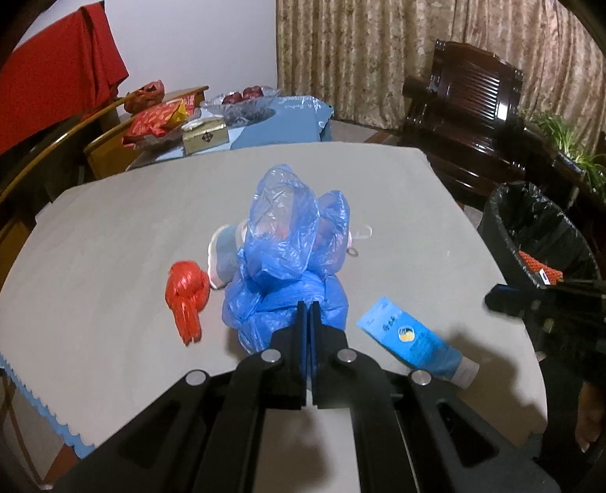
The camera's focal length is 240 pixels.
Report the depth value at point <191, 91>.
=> 1092 millimeters.
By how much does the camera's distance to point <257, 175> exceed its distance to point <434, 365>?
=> About 250 millimeters further away.
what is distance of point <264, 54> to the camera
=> Looks like 1817 millimeters.
